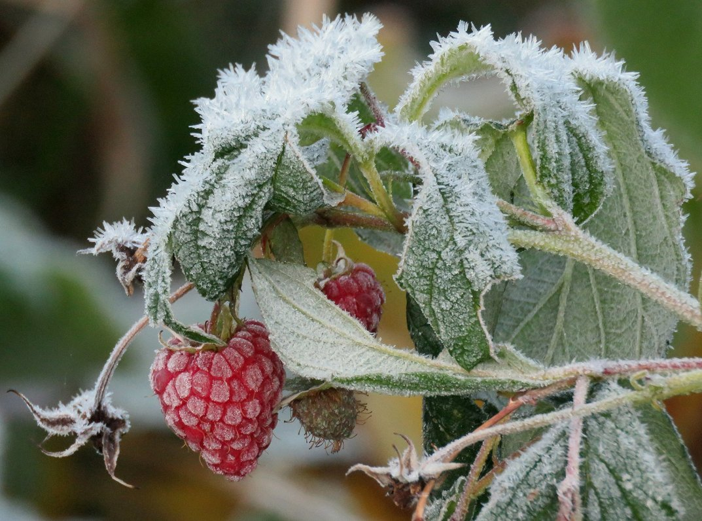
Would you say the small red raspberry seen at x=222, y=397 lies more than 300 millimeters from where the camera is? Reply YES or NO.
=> NO
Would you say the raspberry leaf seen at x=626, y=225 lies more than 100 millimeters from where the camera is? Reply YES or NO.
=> YES
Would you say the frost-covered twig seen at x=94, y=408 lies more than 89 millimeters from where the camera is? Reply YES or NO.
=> YES
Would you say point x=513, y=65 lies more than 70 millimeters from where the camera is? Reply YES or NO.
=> YES
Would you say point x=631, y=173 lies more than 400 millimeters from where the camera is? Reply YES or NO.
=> NO
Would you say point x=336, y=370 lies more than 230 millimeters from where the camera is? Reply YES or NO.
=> NO
